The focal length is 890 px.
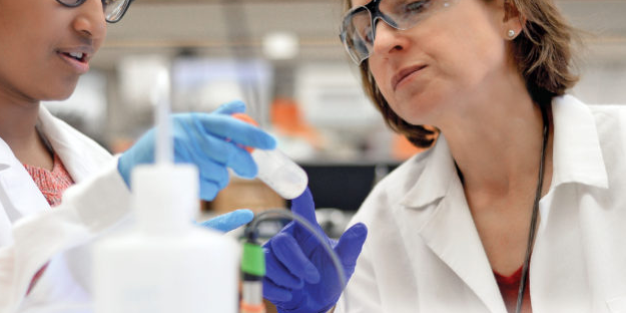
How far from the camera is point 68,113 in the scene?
3.14 meters

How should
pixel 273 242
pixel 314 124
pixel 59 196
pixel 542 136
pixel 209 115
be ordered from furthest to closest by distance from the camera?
pixel 314 124
pixel 542 136
pixel 59 196
pixel 273 242
pixel 209 115

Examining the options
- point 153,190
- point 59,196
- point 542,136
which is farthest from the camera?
point 542,136

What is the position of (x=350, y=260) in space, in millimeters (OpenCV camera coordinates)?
(55, 154, 1313)

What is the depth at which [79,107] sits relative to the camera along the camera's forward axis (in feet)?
19.1

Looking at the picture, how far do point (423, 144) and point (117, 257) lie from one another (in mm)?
1359

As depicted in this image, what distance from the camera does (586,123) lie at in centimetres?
161

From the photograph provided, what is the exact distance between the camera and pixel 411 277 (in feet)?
5.41

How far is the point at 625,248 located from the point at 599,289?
9cm

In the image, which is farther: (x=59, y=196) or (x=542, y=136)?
(x=542, y=136)

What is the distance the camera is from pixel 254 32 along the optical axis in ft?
8.57

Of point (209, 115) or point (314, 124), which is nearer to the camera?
point (209, 115)

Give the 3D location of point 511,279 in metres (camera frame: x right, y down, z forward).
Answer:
(0.35, 0.22, 1.58)

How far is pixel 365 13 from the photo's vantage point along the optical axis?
5.11 feet

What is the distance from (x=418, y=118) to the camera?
1.60m

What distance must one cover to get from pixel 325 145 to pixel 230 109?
539cm

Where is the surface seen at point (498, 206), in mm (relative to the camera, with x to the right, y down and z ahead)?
(348, 93, 1673)

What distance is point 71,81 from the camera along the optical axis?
54.3 inches

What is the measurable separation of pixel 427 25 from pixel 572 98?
361mm

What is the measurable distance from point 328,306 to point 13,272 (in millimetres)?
554

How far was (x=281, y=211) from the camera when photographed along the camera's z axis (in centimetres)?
80

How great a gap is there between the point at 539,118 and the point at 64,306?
108 cm

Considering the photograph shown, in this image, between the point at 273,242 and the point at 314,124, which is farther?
the point at 314,124
